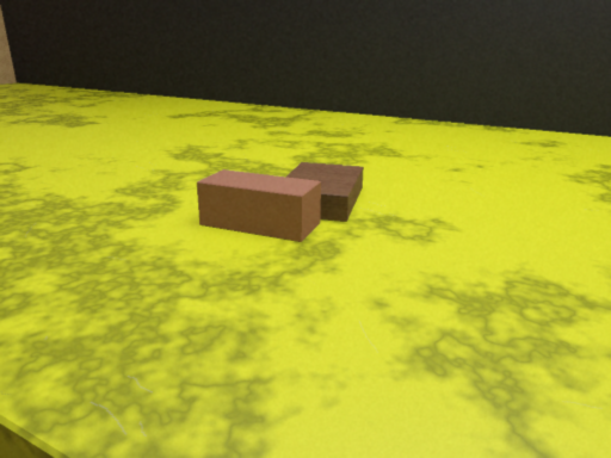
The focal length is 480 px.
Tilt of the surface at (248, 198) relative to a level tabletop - 90°
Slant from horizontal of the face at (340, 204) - 89°
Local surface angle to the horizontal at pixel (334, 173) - 0°
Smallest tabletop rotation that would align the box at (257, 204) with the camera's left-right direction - 22°
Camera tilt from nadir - 68°
